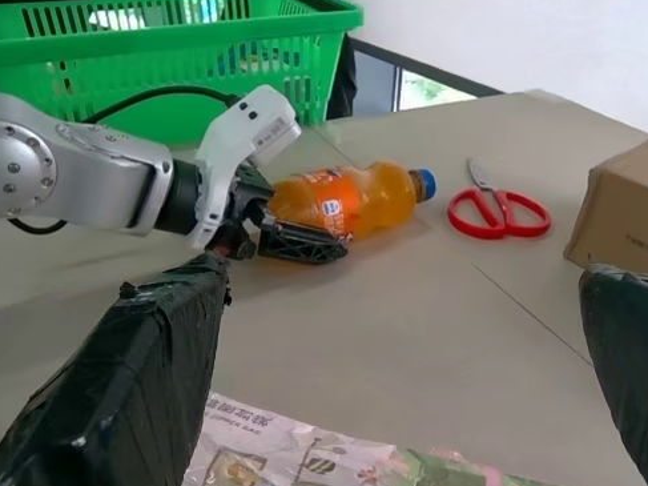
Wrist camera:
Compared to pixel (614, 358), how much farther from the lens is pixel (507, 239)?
36.1 cm.
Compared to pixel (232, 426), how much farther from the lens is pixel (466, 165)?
33.8 cm.
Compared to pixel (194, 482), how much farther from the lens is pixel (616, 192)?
16.5 cm.
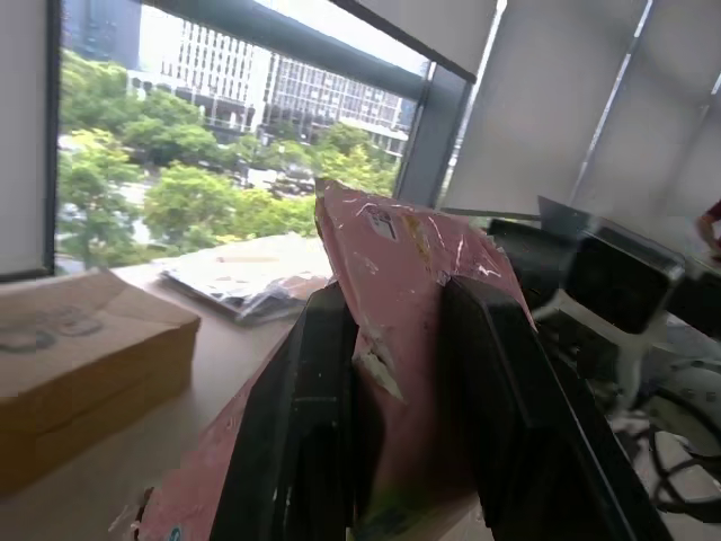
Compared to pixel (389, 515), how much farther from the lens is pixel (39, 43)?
59.8 cm.
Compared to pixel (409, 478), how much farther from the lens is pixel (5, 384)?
22.2 cm.
